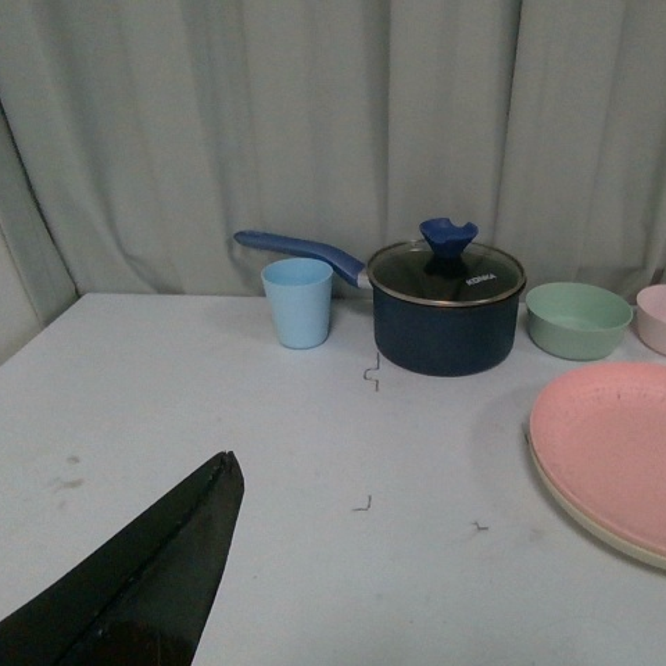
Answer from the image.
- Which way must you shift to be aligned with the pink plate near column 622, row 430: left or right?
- Right.
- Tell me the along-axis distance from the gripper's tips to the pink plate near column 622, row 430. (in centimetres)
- Approximately 30.7 cm.
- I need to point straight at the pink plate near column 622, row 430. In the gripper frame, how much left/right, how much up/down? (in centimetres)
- Right by 18.4 cm, down by 24.5 cm.
